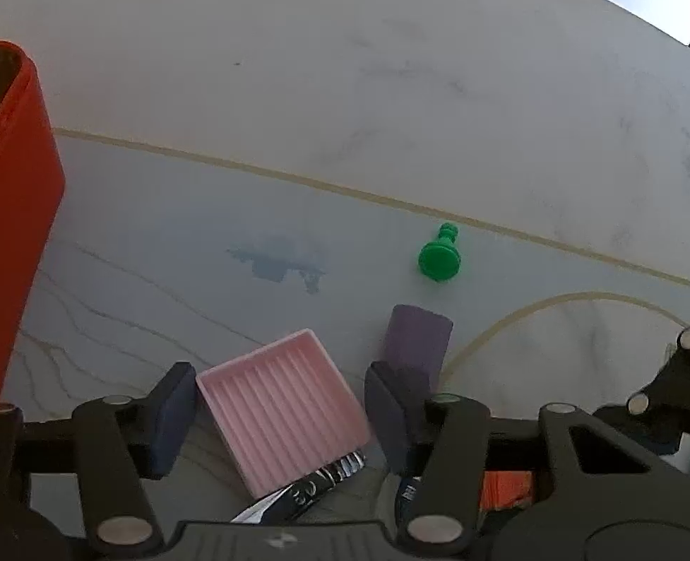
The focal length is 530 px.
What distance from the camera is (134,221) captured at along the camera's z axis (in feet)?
0.620

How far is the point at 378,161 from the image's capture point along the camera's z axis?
232 mm

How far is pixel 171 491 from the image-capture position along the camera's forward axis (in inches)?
5.92

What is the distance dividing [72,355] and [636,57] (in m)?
0.437

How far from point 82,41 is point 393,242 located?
18.6 centimetres

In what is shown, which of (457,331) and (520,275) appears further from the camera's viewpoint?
(520,275)

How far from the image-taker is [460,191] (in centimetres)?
23.6

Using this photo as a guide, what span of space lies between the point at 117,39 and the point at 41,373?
6.86 inches

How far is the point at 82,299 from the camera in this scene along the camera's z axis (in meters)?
0.170

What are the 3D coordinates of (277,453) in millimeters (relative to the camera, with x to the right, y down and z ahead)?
(-20, 53, 155)

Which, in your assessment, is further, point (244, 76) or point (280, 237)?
point (244, 76)

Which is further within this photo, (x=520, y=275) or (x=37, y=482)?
(x=520, y=275)

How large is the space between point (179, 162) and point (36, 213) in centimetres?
6.5

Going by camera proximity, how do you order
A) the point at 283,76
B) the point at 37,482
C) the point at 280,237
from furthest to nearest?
1. the point at 283,76
2. the point at 280,237
3. the point at 37,482

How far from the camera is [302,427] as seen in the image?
161 millimetres

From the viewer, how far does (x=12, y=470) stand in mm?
68

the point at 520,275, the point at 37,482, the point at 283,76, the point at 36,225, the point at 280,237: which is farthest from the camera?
the point at 283,76

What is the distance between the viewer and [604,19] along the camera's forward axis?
1.216ft

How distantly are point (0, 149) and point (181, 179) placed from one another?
0.085 meters

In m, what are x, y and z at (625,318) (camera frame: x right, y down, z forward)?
(0.136, 0.020, 0.229)

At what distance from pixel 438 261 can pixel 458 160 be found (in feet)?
0.220

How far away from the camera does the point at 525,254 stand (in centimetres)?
22.9

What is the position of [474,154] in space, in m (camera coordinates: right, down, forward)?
(0.065, -0.061, 0.250)
